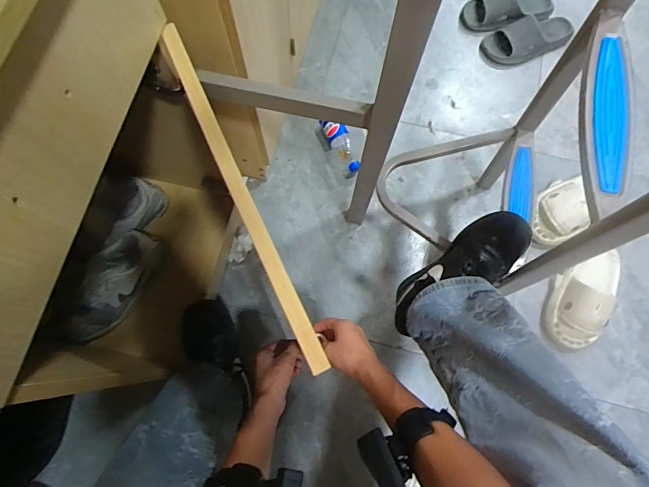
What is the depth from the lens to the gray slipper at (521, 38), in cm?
109.9
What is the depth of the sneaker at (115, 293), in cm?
78.7
